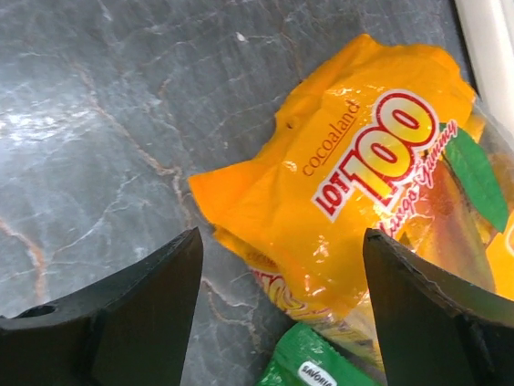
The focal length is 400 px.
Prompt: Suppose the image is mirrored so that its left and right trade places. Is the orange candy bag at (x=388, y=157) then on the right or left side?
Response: Left

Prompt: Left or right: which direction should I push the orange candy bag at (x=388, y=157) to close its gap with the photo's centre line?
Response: Left

